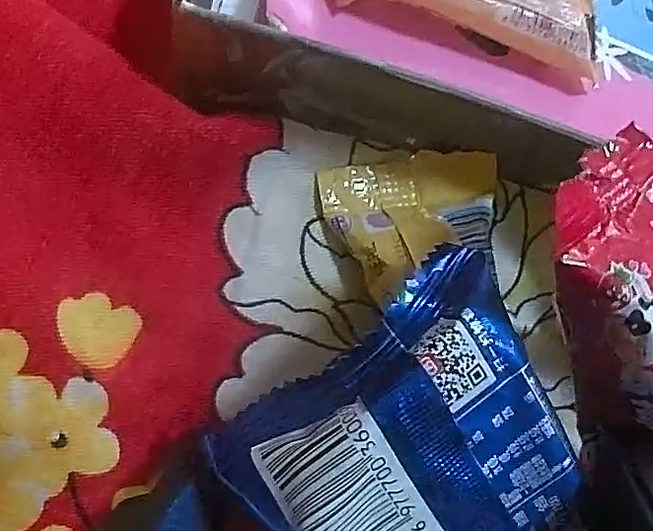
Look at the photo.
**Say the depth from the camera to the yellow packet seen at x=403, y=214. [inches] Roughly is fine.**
5 in

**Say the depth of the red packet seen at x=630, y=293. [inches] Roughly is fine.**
3 in

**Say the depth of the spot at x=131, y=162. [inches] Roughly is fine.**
5 in

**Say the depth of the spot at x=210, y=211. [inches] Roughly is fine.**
5 in

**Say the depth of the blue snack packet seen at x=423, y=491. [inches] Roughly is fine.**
4 in

